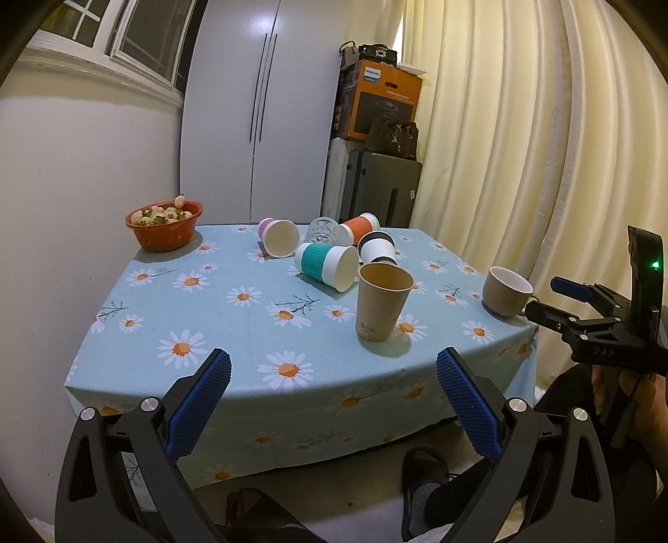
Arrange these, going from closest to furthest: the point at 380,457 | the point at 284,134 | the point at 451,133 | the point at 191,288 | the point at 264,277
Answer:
1. the point at 191,288
2. the point at 264,277
3. the point at 380,457
4. the point at 451,133
5. the point at 284,134

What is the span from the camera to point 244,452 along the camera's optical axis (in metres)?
0.285

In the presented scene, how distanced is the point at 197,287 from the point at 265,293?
113 millimetres

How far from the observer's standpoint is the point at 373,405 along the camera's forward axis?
31.0 centimetres

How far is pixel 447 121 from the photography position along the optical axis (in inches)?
44.47

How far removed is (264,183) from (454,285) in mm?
1487

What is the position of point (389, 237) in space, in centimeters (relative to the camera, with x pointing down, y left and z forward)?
(-8.1, -10.7, 49.8)

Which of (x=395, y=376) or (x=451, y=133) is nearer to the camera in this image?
(x=395, y=376)

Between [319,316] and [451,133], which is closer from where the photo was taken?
[319,316]

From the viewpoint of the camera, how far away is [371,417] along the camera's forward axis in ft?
1.082

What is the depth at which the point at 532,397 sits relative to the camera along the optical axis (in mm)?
383

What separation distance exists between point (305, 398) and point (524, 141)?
1168 mm

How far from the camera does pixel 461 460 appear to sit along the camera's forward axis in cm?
52.6

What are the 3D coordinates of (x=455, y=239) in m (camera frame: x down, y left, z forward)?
(-0.205, -0.632, 1.238)

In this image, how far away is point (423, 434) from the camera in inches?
24.16

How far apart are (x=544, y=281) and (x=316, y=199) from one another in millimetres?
1526

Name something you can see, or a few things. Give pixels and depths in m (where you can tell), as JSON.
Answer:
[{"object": "black-banded white cup", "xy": [378, 249], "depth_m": 0.457}, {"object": "clear glass", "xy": [323, 229]}, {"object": "beige mug", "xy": [505, 290], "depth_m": 0.385}, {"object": "daisy tablecloth", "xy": [233, 334], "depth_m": 0.302}, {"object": "pink cup", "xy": [279, 237], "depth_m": 0.484}, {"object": "brown paper cup", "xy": [381, 307], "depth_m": 0.297}]

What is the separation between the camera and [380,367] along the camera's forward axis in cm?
29.0
